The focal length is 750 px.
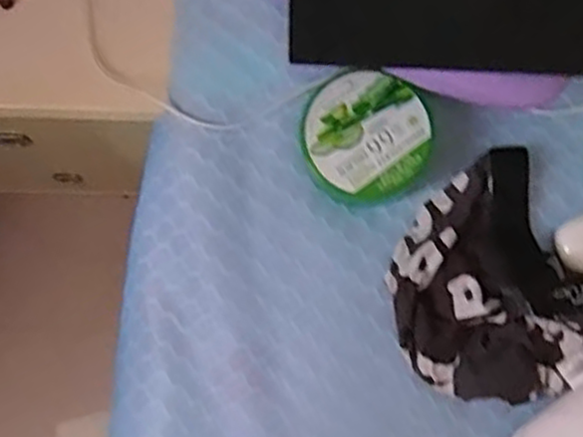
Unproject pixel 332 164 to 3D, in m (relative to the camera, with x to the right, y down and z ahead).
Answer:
(0.030, -0.039, 0.544)

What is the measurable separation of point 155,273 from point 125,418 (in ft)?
0.37

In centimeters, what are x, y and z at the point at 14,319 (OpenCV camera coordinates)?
(-40.9, 15.0, 116.1)

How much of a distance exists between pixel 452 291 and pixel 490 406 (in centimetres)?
9.3

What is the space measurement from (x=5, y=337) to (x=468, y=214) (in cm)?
85.0

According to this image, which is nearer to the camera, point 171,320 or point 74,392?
point 171,320

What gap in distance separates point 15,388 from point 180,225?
2.444ft

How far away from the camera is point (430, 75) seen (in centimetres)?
48.4

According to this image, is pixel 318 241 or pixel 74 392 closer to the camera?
pixel 318 241

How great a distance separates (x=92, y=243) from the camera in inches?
44.90

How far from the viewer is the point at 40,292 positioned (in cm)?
115.4

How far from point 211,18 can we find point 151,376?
290 mm

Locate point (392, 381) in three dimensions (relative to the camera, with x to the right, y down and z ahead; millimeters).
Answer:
(75, 121, 548)

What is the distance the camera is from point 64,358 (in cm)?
121.2

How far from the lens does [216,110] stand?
600mm

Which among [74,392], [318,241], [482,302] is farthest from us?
[74,392]

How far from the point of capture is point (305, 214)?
23.12 inches

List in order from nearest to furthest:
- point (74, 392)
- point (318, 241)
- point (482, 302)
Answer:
point (482, 302) → point (318, 241) → point (74, 392)

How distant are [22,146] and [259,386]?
0.42 m

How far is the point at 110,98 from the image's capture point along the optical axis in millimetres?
635

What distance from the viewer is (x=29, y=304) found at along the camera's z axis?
1.16 meters

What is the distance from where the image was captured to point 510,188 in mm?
563
